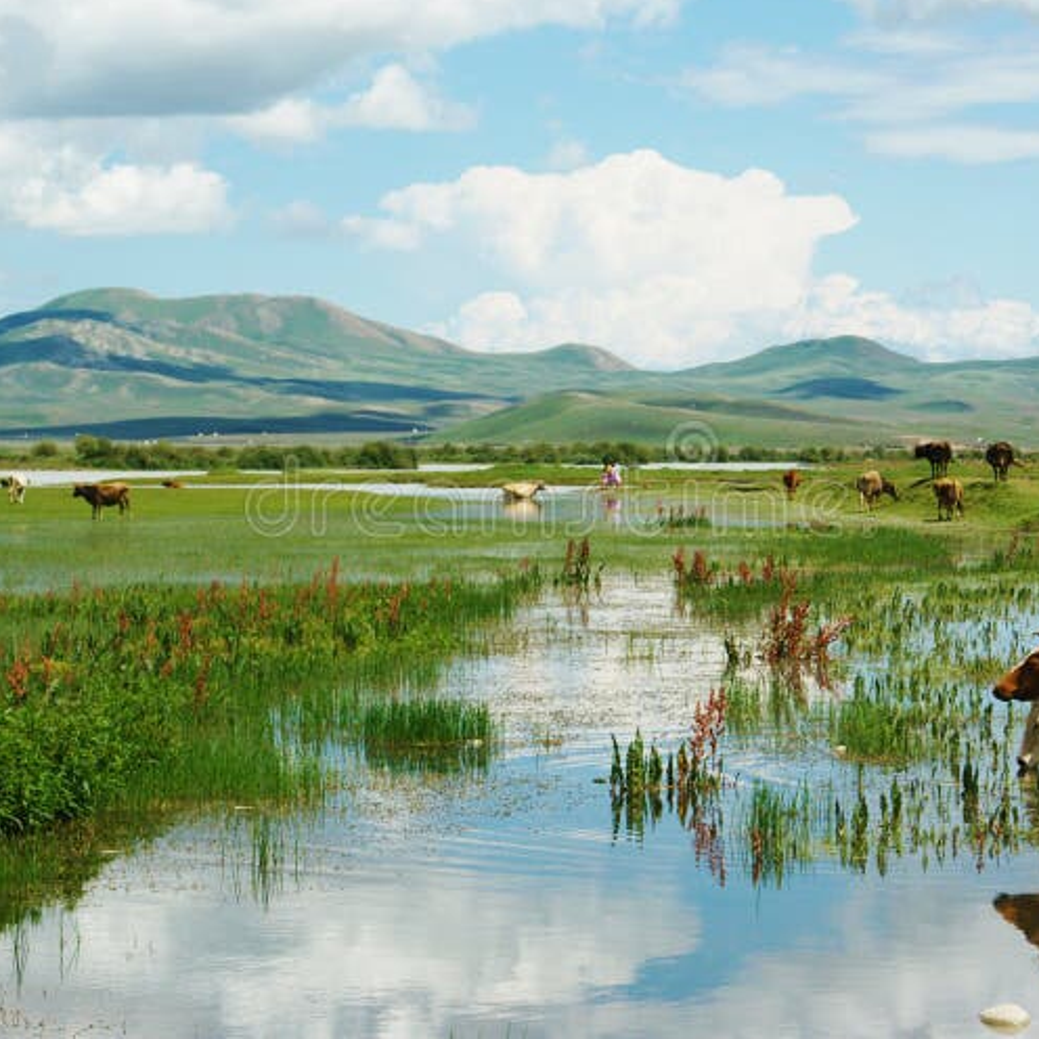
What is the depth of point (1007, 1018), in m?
11.625
